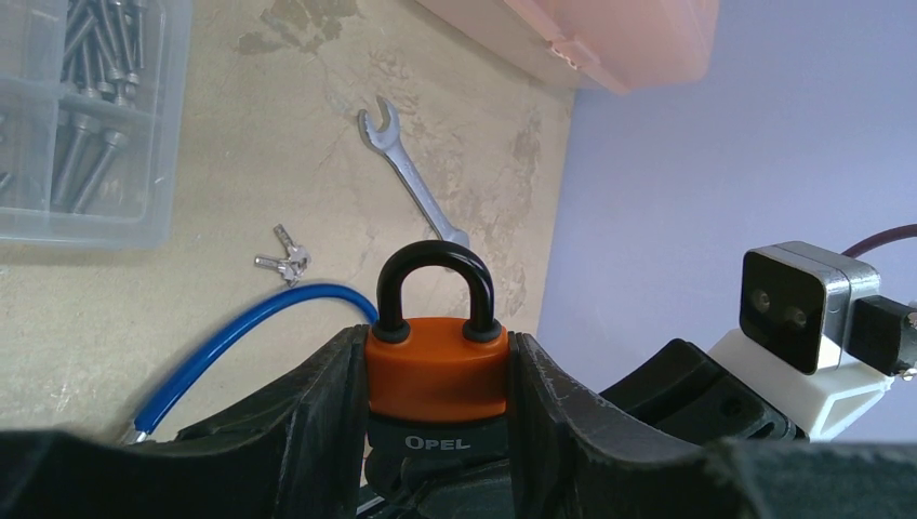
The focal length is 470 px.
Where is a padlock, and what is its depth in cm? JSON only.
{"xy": [437, 357], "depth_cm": 12.4}
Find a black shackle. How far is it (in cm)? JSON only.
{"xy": [428, 253], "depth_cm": 11.9}
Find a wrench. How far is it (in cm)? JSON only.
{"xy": [383, 140], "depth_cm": 41.1}
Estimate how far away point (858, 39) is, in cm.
62.6
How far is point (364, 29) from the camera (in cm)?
38.2
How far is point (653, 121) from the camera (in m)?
0.762
